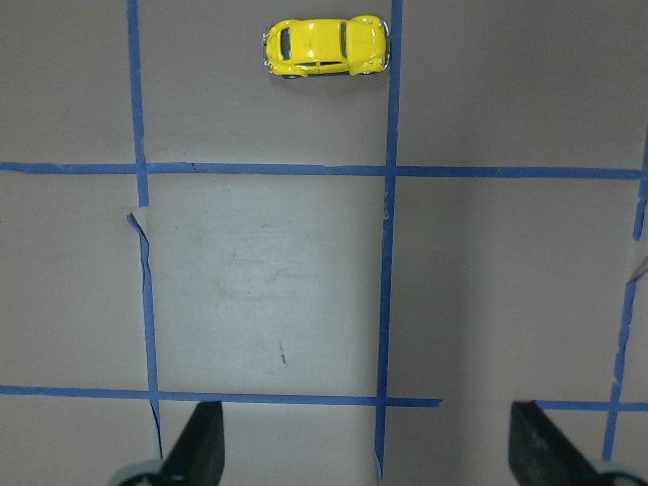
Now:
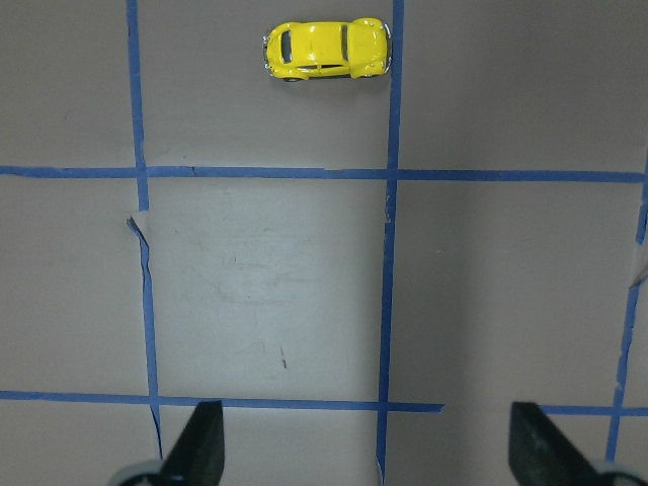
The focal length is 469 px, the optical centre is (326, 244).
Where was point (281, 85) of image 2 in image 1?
[281, 82]
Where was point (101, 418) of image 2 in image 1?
[101, 413]
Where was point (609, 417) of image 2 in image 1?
[606, 412]
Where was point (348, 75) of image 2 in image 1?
[347, 72]
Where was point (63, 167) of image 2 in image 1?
[63, 163]
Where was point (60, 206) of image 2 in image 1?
[60, 202]
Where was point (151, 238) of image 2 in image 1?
[151, 234]
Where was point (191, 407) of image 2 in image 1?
[191, 403]
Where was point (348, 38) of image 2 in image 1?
[347, 36]
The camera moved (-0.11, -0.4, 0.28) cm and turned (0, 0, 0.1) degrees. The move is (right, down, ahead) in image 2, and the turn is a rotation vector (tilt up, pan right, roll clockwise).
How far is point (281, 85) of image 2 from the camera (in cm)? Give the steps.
Match in image 1: (281, 82)
Lens distortion: small
Corrected for the turn = (281, 82) rotated by (0, 0, -0.1) degrees = (281, 82)
Disparity in y = 82 - 85 = -3 px, too small to triangulate
Depth by eye ~ 43.9 cm
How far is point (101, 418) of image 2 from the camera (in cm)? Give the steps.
Match in image 1: (101, 413)
Lens distortion: small
Corrected for the turn = (101, 413) rotated by (0, 0, -0.1) degrees = (101, 413)
Disparity in y = 413 - 418 = -5 px, too small to triangulate
Depth by eye ~ 50.5 cm
